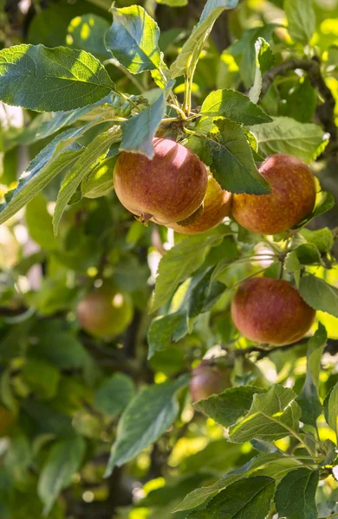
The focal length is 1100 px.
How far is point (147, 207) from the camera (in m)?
0.775
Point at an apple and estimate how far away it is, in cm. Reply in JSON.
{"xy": [270, 311], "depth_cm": 91.2}
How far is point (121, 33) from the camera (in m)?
0.803
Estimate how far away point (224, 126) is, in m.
0.785
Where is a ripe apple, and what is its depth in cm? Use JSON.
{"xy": [161, 182], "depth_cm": 76.7}
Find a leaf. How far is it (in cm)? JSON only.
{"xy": [247, 470], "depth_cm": 79.6}
